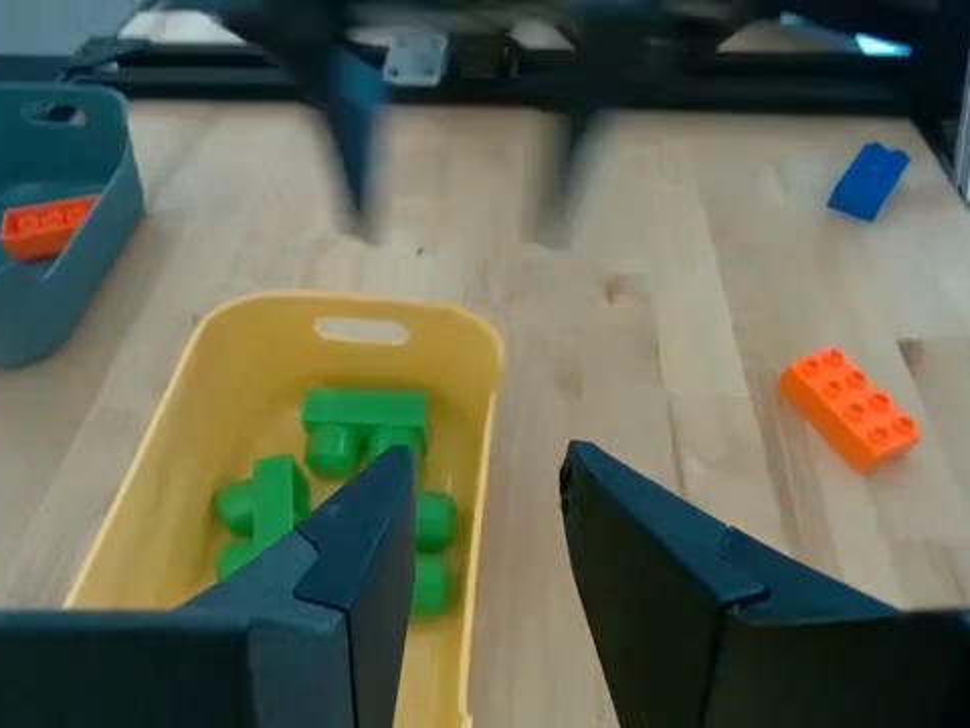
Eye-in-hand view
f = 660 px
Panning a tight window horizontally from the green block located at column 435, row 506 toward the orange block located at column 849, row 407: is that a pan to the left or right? right
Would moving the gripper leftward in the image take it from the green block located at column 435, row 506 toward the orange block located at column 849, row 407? no
